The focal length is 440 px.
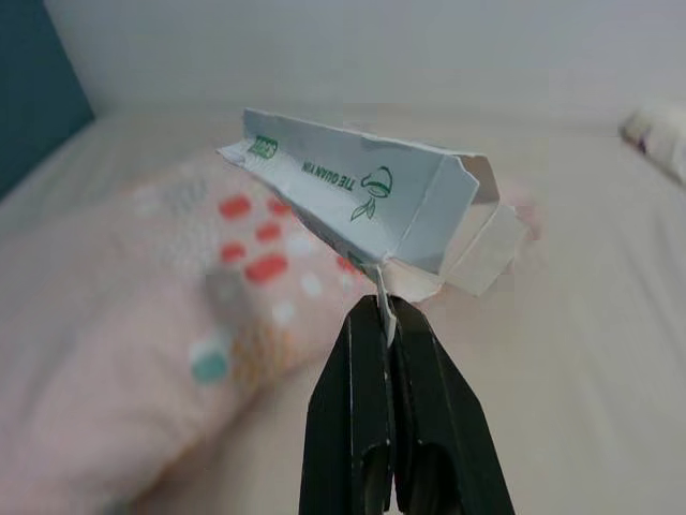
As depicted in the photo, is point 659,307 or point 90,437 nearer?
point 90,437

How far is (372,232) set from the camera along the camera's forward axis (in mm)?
122

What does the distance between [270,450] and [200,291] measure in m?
0.148

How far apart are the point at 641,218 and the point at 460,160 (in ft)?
2.059

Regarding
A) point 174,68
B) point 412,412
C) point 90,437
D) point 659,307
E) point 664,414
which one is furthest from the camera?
point 174,68

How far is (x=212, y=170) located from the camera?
1.394ft

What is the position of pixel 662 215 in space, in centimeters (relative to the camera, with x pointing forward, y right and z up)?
(60.9, 45.1, 5.5)

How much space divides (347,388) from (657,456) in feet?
1.329

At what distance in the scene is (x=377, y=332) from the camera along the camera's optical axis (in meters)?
0.088

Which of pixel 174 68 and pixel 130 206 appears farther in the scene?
pixel 174 68

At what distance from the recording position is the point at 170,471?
31.9 cm

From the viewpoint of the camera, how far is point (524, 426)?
36.8 centimetres

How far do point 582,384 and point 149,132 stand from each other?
781 mm

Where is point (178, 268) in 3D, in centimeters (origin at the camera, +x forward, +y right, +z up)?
(33.8, -12.9, -1.2)

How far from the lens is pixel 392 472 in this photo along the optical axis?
0.069 metres

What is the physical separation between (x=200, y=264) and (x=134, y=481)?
157 millimetres

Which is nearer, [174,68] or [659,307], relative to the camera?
[659,307]

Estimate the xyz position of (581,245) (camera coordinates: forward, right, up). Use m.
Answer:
(0.545, 0.301, 0.011)

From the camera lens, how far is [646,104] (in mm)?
791

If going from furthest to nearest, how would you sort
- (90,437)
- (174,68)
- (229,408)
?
(174,68), (229,408), (90,437)

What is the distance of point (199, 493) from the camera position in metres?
0.341

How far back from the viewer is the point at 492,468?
0.064 meters

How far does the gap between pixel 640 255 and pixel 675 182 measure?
0.802 feet
